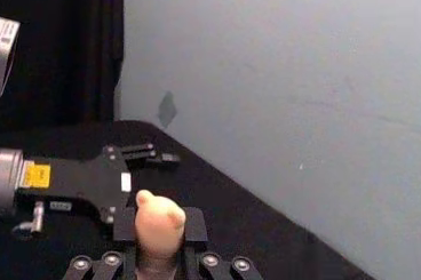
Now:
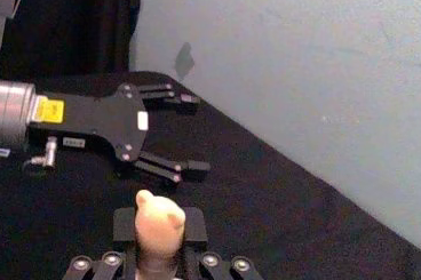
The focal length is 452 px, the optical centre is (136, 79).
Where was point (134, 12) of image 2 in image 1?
[117, 62]
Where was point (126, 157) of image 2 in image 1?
[110, 219]
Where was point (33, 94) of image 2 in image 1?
[21, 160]
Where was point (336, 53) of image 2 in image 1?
[309, 105]
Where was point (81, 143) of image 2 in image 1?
[68, 206]
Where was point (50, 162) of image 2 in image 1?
[38, 228]
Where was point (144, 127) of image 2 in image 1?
[127, 188]
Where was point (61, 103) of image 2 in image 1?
[47, 167]
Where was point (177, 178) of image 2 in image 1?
hidden
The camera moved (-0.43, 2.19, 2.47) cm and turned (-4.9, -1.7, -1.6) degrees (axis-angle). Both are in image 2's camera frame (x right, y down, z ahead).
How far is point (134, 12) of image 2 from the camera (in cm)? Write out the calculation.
In image 1: (117, 62)
Lens distortion: small
With the camera's turn undone = (117, 62) rotated by (4.9, 1.7, 1.6) degrees = (131, 23)
Disparity in y = 23 - 12 = 11 px
Pixels from centre = 23 - 79 = -56 px
Depth = (focal length * move down - pixels from centre * move ahead) / disparity = (452 * 2.19 - (-56) * 2.47) / 11 = (989.88 - (-138.32)) / 11 = 1128.2 / 11 = 102.6 cm
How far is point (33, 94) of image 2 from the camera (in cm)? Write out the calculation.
In image 1: (21, 160)
Lens distortion: small
With the camera's turn undone = (21, 160) rotated by (4.9, 1.7, 1.6) degrees = (35, 117)
Disparity in y = 117 - 94 = 23 px
Pixels from centre = 117 - 79 = 38 px
Depth = (focal length * move down - pixels from centre * move ahead) / disparity = (452 * 2.19 - 38 * 2.47) / 23 = (989.88 - 93.86) / 23 = 896.02 / 23 = 39.0 cm
